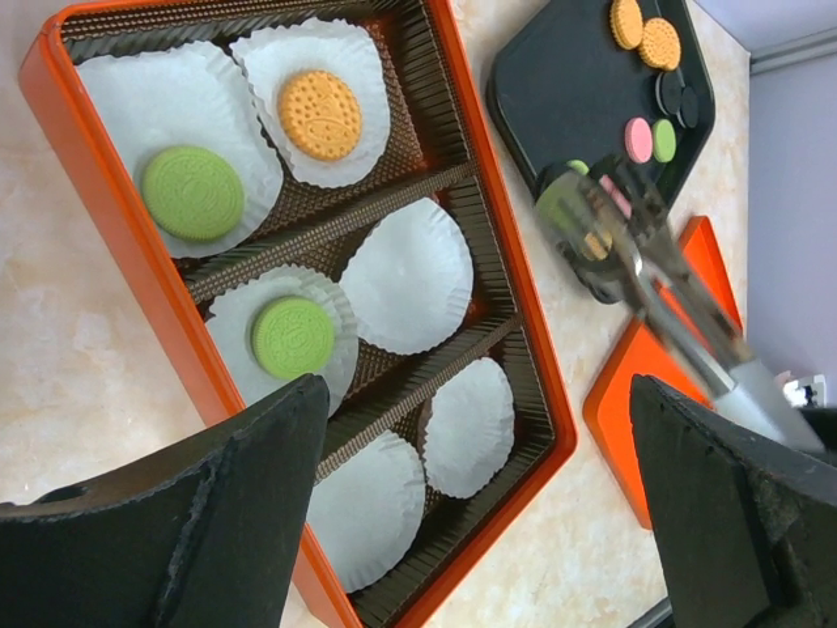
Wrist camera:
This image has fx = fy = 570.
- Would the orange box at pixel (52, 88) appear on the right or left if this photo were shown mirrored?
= right
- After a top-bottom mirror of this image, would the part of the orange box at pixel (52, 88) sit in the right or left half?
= left
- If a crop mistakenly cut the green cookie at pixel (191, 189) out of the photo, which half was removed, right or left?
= left
